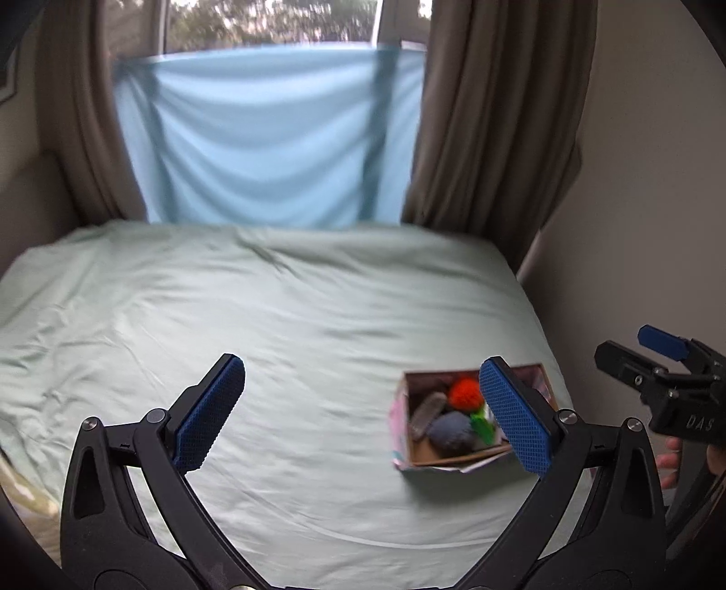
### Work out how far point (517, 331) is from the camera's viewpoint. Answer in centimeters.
I'd say 68.0 cm.

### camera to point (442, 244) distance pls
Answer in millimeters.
Somewhere near 855 mm.

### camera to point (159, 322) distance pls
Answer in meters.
The depth is 0.583 m.

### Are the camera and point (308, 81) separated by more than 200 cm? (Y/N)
N

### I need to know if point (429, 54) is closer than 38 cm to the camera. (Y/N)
N

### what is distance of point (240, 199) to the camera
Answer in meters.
That's 1.066 m.

